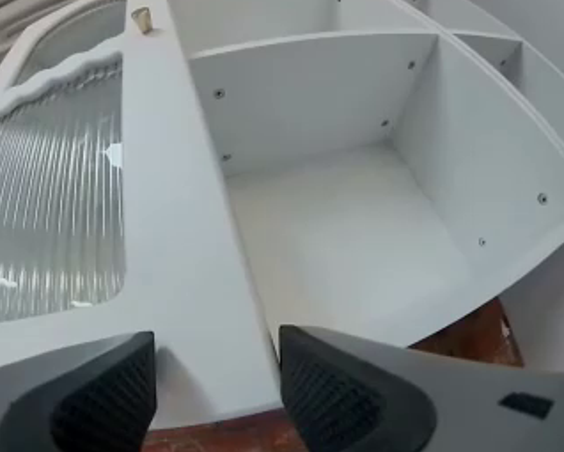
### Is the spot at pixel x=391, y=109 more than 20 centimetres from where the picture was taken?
Yes.

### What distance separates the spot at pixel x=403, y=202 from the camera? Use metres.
0.483 metres, roughly.

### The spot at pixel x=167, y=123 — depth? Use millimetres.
That's 128 millimetres.

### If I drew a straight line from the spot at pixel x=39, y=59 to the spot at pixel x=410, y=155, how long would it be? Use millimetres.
Roughly 676 millimetres.

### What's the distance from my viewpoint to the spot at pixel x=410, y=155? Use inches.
Roughly 19.7 inches from the viewpoint.

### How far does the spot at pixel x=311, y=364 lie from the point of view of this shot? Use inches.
The spot at pixel x=311, y=364 sits about 3.2 inches away.

